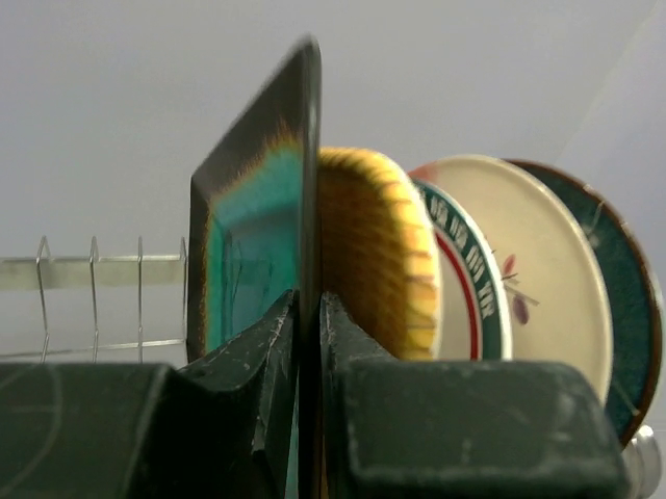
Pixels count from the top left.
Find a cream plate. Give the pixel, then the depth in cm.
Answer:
x=546, y=281, 20 cm
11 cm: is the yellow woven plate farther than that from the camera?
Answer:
yes
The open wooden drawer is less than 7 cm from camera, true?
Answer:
I can't tell, because I don't see any open wooden drawer.
